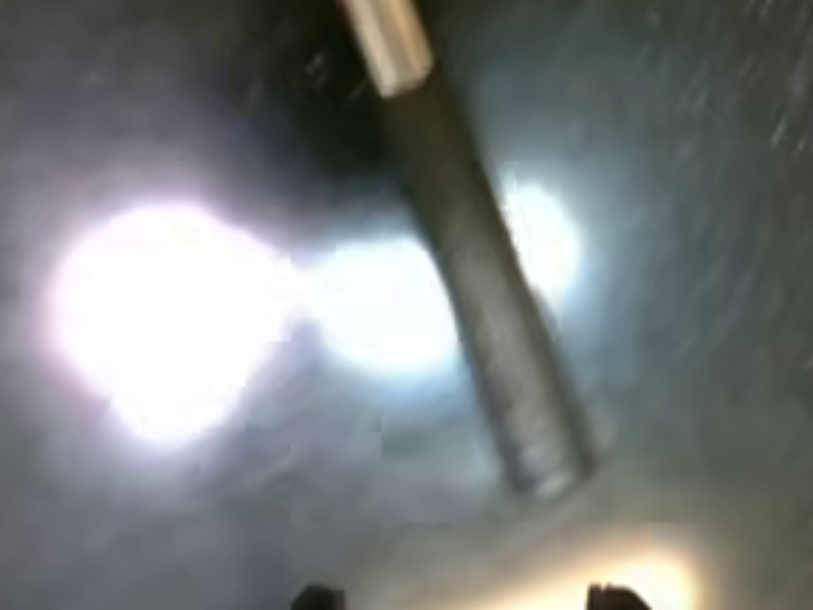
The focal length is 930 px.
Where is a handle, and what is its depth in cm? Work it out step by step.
Pixel: (470, 264)
Edge pixels: (394, 153), (466, 127)
Size in pixels = √((466 − 394)² + (153 − 127)²) = 77 px
Actual size ≈ 1.3 cm
Distance = focal length × actual size ÷ size in pixels = 930 × 1.3 ÷ 77 = 15.7 cm
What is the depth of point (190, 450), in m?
0.175
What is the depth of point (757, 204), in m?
0.167
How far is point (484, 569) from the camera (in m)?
0.191
